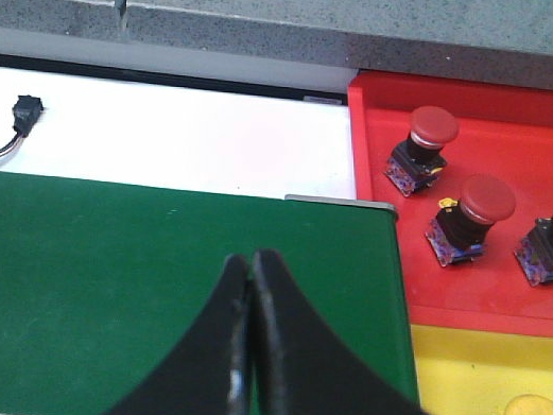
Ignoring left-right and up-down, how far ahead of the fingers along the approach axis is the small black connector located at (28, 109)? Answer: roughly 363 mm
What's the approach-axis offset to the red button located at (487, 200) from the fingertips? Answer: roughly 225 mm
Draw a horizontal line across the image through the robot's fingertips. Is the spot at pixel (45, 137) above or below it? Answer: above
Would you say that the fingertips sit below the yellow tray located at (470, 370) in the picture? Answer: no
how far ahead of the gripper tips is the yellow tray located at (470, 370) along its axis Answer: roughly 182 mm
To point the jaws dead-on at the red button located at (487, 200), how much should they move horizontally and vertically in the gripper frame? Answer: 164 mm right, 87 mm down
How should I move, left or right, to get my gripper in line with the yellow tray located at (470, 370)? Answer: right
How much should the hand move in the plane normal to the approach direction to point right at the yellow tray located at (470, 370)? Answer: 150 mm right, 195 mm down
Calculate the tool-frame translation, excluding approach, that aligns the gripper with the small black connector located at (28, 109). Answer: 201 mm left, 60 mm down
